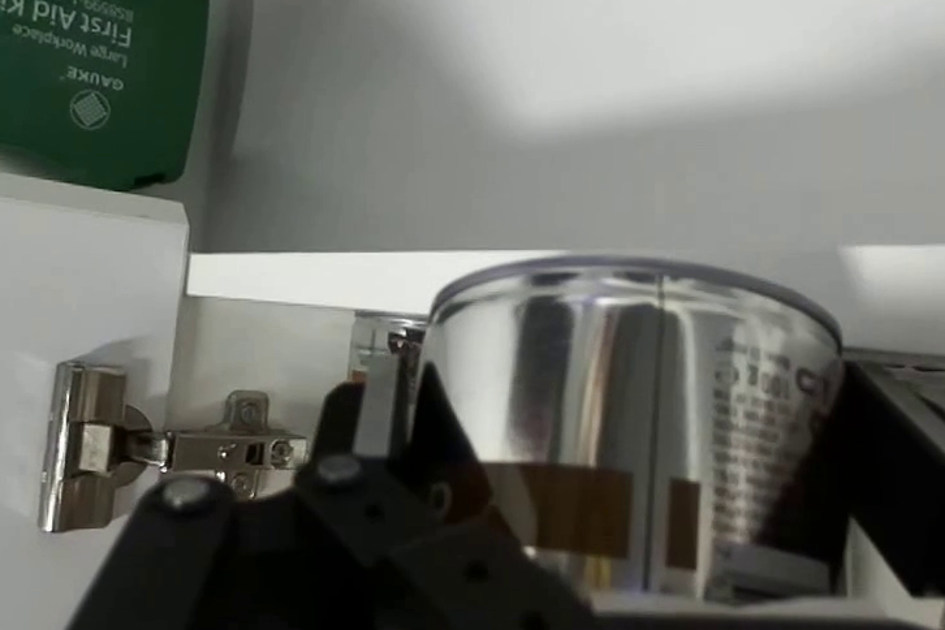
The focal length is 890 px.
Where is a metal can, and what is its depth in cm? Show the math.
Pixel: (637, 374)
Opposite edges: (456, 421), (815, 435)
Span in pixels = √((815 − 456)² + (435 − 421)²) = 359 px
True span ≈ 5.6 cm
Distance from the camera = focal length × true span ÷ span in pixels = 890 × 5.6 ÷ 359 = 13.9 cm
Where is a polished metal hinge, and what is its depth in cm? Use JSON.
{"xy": [104, 445], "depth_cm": 35.6}
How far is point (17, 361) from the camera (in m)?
0.351
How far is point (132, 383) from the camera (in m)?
0.375
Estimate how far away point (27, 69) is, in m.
0.830
